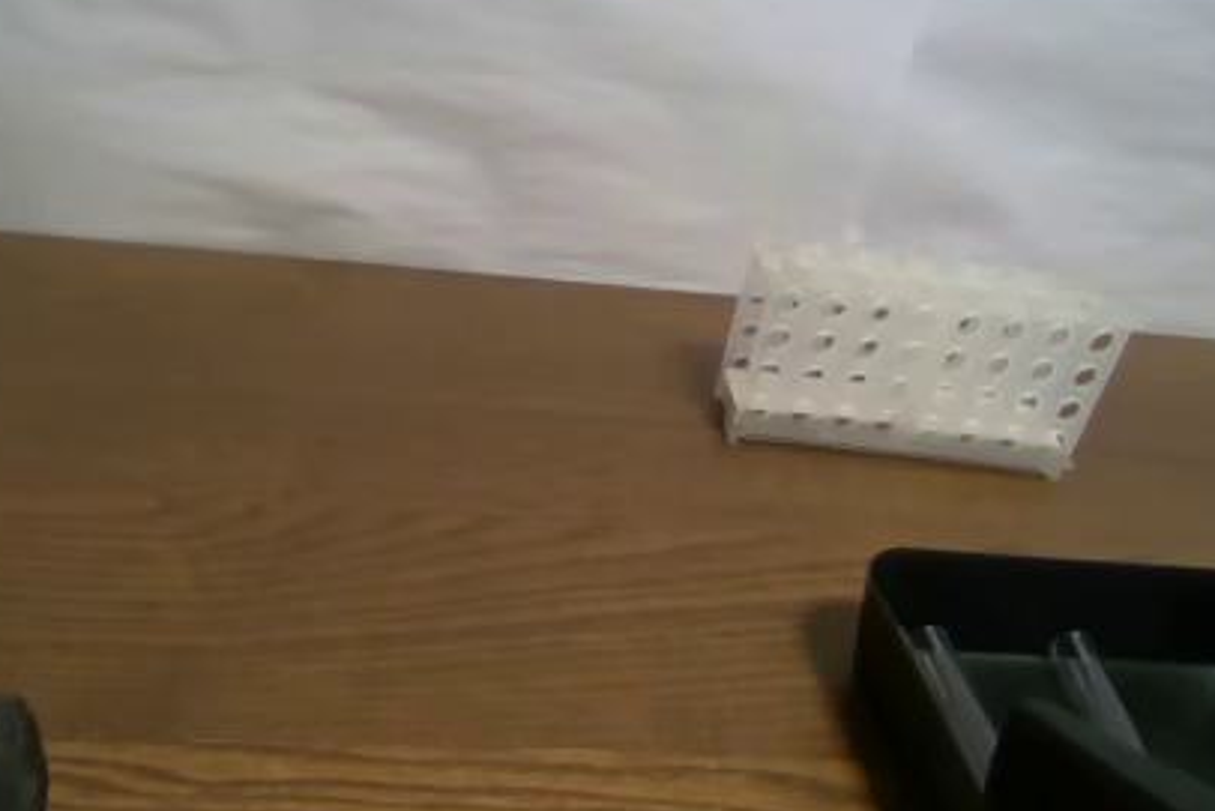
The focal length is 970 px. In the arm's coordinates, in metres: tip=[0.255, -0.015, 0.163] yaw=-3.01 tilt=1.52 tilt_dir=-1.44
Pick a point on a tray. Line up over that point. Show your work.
Tray: pixel (1129, 698)
Going straight down, the gripper lands: below the picture
Error right in the picture ≈ 0.251 m
Error up in the picture ≈ 0.203 m
Picture right, in the arm's axes = (cos(yaw), sin(yaw)) = (cos(-3.01), sin(-3.01)) = (-0.991, -0.131)
Picture up, in the arm's axes = (-sin(yaw), cos(yaw)) = (0.131, -0.991)
Move = error right × picture right + error up × picture up = 0.251 × (-0.991, -0.131) + 0.203 × (0.131, -0.991) = (-0.222, -0.234) m
Target = tip + move = (0.255, -0.015) + (-0.222, -0.234) = (0.033, -0.249) m
Distance to move = √((-0.222)² + (-0.234)²) = 0.323 m
Lined up already (within 0.02 m)? 0.323 ≥ 0.02, so no
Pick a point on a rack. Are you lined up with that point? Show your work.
Rack: pixel (920, 357)
Going straight down, the gripper lands: below the picture
Error right in the picture ≈ 0.205 m
Error up in the picture ≈ 0.364 m
Picture right, in the arm's axes = (cos(yaw), sin(yaw)) = (cos(-3.01), sin(-3.01)) = (-0.991, -0.131)
Picture up, in the arm's axes = (-sin(yaw), cos(yaw)) = (0.131, -0.991)
Move = error right × picture right + error up × picture up = 0.205 × (-0.991, -0.131) + 0.364 × (0.131, -0.991) = (-0.155, -0.388) m
Target = tip + move = (0.255, -0.015) + (-0.155, -0.388) = (0.100, -0.403) m
Distance to move = √((-0.155)² + (-0.388)²) = 0.418 m
Lined up (within 0.02 m)? 0.418 ≥ 0.02, so no
